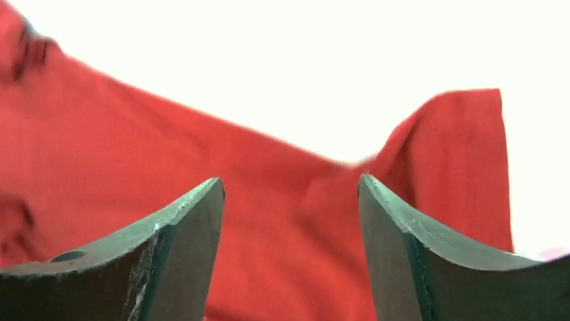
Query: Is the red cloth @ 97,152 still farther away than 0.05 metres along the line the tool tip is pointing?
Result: yes
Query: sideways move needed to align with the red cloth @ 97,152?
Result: 15.9 centimetres left
